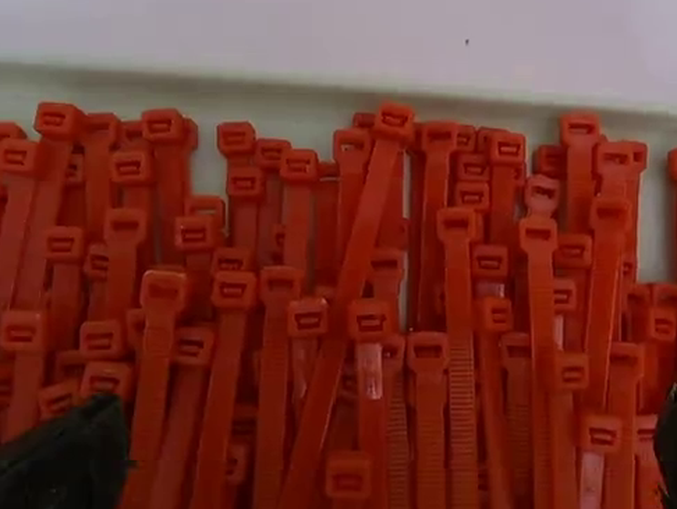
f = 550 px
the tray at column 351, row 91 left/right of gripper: Left.
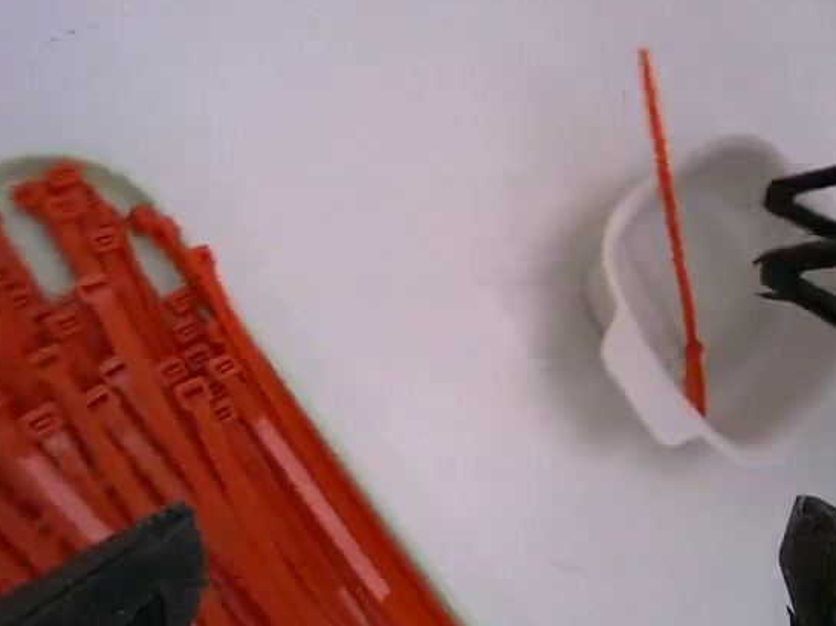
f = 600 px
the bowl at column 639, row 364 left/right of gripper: Right.
